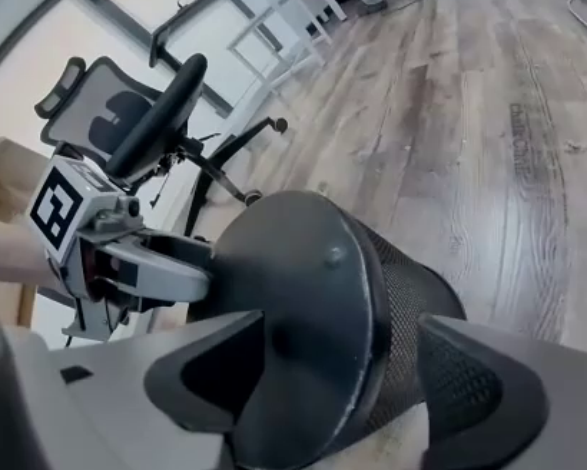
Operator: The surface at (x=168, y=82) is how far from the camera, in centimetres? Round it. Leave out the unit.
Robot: 124
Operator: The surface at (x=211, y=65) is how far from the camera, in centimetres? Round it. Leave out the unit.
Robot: 139
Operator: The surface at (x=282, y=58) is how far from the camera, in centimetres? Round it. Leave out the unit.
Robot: 134
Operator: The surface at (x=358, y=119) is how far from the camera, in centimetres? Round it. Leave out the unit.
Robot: 57
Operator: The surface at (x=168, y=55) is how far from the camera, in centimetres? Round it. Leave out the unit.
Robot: 69
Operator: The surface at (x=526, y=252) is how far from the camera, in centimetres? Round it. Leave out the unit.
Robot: 20
